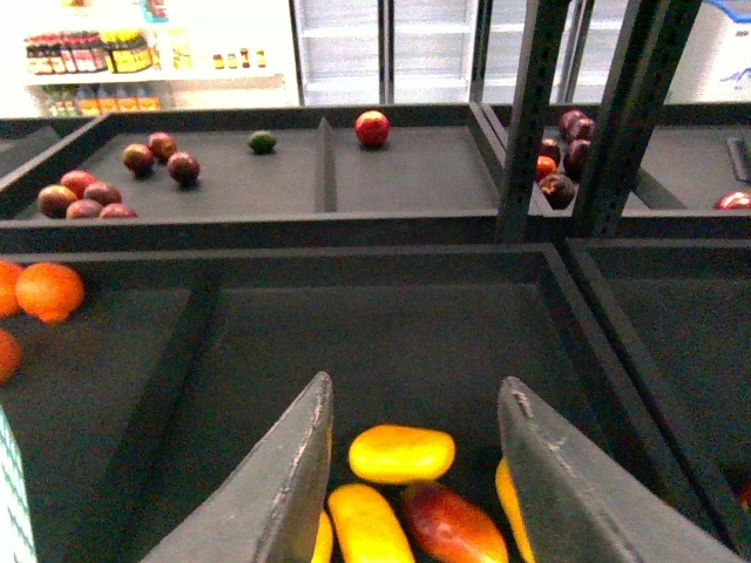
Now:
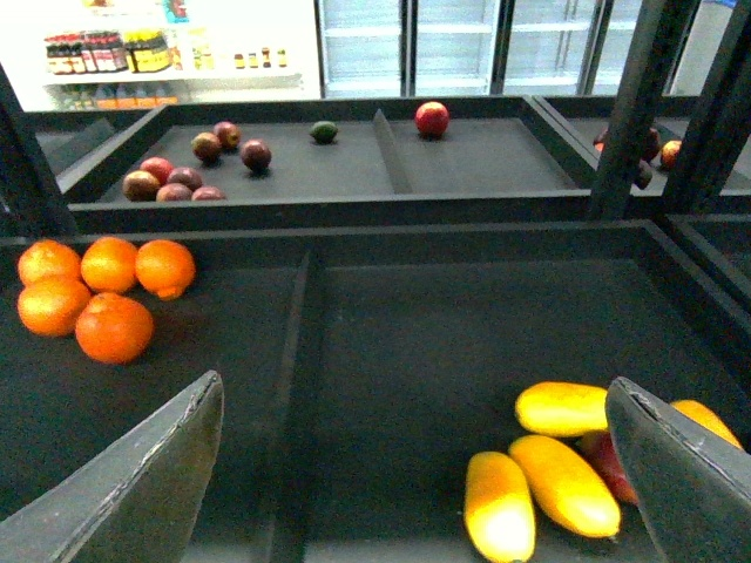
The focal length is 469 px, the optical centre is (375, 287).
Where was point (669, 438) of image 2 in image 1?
on the gripper
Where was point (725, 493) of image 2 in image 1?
on the gripper
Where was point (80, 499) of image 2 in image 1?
on the gripper
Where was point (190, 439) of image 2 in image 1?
on the gripper
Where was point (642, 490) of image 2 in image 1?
on the gripper
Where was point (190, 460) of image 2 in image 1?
on the gripper
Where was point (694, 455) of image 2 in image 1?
on the gripper
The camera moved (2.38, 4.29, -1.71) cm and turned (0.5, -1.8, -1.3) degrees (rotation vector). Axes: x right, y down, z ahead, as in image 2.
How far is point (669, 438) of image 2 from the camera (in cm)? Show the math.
In image 1: it moves with the camera, so can't triangulate
Estimated depth ≈ 8.0 cm
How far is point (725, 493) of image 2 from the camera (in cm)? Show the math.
In image 1: it moves with the camera, so can't triangulate
Estimated depth ≈ 7.0 cm
